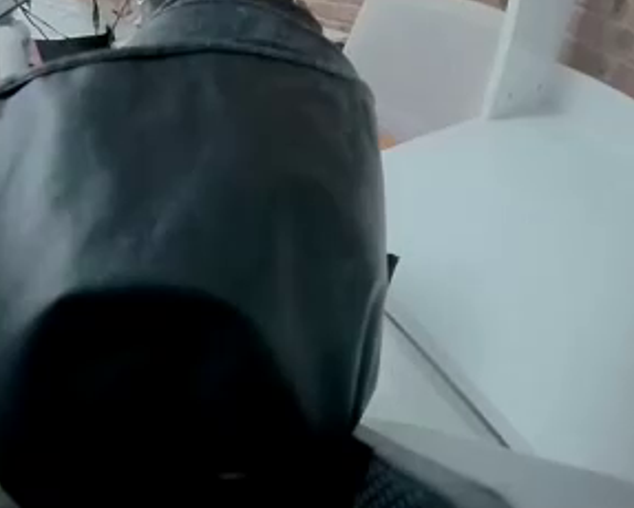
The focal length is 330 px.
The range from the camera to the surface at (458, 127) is 441 mm.
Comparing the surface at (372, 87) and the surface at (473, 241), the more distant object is the surface at (372, 87).
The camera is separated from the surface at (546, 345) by 224 mm.
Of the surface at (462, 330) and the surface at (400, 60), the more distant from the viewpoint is the surface at (400, 60).
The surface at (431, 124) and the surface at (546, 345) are 655 mm apart.
